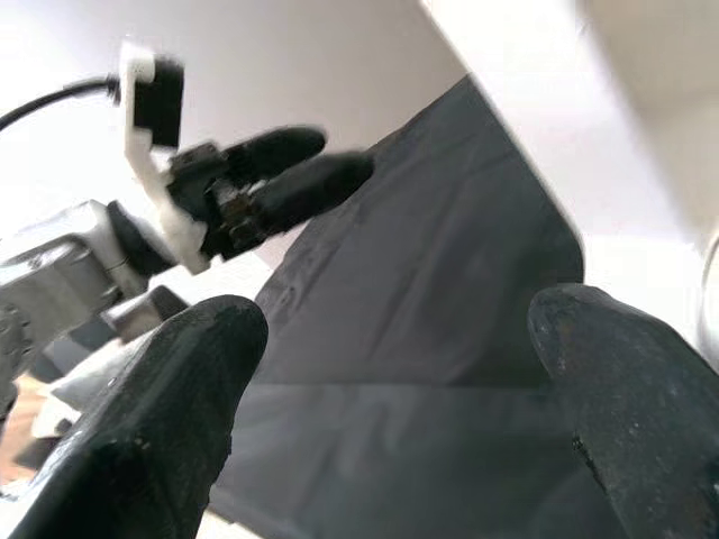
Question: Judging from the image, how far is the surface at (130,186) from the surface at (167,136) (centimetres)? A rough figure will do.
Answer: roughly 3 centimetres

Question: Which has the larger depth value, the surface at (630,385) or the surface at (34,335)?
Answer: the surface at (34,335)

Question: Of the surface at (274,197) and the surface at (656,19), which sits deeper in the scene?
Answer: the surface at (274,197)

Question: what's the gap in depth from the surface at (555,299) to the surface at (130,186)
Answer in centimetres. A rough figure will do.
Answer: roughly 13 centimetres

